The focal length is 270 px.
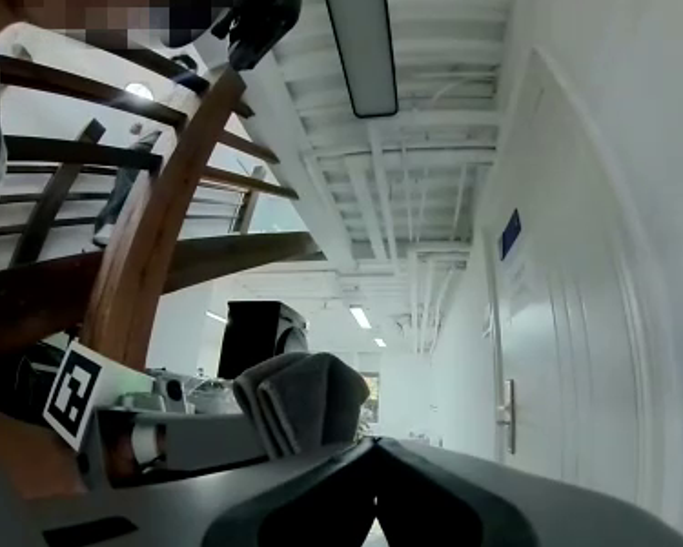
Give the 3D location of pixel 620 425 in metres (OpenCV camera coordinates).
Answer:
(0.572, 0.305, 0.345)

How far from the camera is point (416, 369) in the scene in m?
4.528

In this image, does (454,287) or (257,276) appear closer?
(454,287)

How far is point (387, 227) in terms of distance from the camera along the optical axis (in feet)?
7.235

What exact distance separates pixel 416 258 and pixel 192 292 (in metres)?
2.513

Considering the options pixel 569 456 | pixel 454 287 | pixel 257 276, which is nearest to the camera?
pixel 569 456

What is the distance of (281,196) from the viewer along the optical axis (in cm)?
181.7

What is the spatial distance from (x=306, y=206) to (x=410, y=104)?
1057mm

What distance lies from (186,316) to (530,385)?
127.69 inches

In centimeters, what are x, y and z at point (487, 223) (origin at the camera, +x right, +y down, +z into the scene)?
(92.3, -33.9, 161.1)

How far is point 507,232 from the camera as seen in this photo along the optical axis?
1.206 m

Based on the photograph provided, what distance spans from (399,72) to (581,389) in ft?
5.386

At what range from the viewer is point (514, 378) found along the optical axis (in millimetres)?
1037

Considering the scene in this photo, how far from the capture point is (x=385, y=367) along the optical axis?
15.332ft

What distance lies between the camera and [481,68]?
3.927 feet

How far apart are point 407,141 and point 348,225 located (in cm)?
136.0

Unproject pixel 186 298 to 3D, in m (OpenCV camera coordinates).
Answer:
(-1.762, 0.249, 2.956)

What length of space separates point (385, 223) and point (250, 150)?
1.127 meters

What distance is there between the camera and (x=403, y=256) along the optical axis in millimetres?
2702

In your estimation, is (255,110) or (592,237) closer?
(592,237)

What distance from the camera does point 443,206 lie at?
7.275ft

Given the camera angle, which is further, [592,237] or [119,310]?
[119,310]

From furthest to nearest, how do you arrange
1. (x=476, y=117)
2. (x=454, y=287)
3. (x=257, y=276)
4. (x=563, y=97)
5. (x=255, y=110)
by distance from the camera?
(x=257, y=276)
(x=454, y=287)
(x=255, y=110)
(x=476, y=117)
(x=563, y=97)
